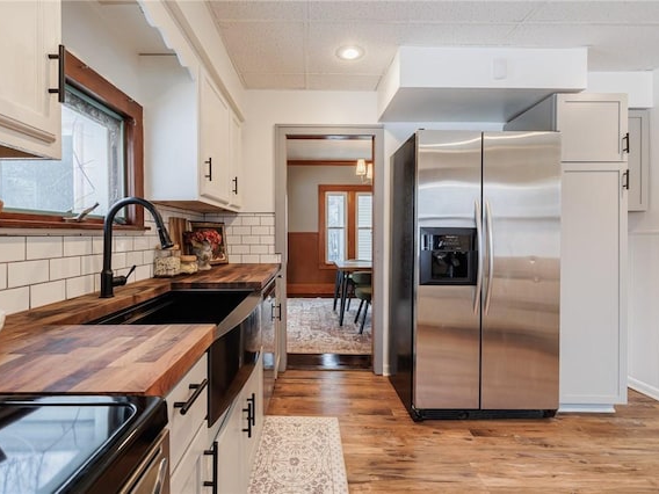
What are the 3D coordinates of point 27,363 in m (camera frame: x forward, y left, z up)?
(0.69, 0.59, -0.23)

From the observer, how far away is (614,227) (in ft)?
7.79

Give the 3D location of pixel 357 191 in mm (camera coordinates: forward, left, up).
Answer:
(6635, -512, 1003)

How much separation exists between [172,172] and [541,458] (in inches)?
96.8

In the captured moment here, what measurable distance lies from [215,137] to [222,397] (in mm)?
1583

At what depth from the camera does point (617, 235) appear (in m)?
2.38

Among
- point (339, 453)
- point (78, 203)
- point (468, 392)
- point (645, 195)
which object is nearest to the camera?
point (78, 203)

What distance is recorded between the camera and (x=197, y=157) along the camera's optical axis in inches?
75.7

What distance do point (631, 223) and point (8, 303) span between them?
3689 mm

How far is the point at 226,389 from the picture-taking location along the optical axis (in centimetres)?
115

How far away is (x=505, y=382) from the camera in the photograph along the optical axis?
7.41 feet

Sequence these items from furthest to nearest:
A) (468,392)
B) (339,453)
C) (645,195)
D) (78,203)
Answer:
(645,195), (468,392), (339,453), (78,203)

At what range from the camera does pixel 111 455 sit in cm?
45

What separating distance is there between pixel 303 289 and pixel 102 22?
5.29 meters

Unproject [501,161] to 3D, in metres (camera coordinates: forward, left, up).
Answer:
(2.19, -1.02, 0.51)

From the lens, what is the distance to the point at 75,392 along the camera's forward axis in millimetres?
575

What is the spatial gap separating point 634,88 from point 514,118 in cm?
82

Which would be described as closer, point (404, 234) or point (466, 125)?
point (404, 234)

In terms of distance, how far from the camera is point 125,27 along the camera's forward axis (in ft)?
5.44

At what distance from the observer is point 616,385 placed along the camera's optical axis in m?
2.40

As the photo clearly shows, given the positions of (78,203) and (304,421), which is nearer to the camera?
(78,203)

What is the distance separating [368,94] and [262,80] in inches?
33.6
